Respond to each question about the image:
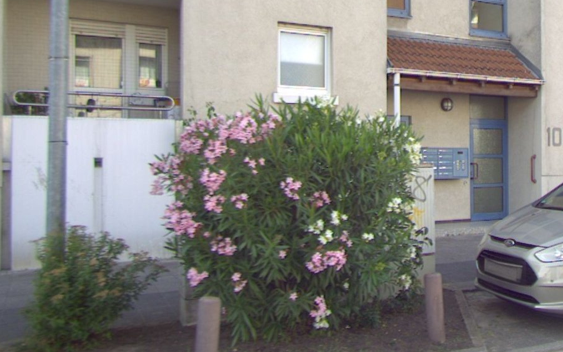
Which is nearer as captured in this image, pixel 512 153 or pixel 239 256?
pixel 239 256

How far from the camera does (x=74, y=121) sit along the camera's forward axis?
362 inches

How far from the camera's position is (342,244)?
481 centimetres

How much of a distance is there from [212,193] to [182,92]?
16.8ft

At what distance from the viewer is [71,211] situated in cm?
914

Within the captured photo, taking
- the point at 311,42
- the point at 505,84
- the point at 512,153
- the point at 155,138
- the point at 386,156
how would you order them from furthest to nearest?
1. the point at 512,153
2. the point at 505,84
3. the point at 311,42
4. the point at 155,138
5. the point at 386,156

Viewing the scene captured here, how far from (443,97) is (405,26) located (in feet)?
5.24

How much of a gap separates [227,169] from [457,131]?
8627 millimetres

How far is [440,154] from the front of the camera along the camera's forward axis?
12.0 m

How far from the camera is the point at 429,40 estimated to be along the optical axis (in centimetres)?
1200

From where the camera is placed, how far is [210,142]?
4824 mm

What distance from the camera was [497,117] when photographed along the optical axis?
12.9 meters

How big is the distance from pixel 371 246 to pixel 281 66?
5877mm

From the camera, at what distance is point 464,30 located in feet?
41.0

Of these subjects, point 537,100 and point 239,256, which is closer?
point 239,256

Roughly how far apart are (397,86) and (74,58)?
5.31 m

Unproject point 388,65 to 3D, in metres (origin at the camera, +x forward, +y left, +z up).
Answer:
(10.78, -1.91, 1.89)

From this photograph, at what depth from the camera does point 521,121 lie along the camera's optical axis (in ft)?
40.8

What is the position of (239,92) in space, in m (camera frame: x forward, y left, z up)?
(9.91, 0.62, 1.27)

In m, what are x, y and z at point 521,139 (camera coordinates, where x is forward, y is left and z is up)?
(12.45, -5.09, 0.74)

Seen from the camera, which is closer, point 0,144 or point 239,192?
point 239,192

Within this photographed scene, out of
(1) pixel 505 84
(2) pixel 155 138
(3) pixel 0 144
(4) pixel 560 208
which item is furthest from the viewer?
(1) pixel 505 84

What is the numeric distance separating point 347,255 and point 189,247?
1194mm
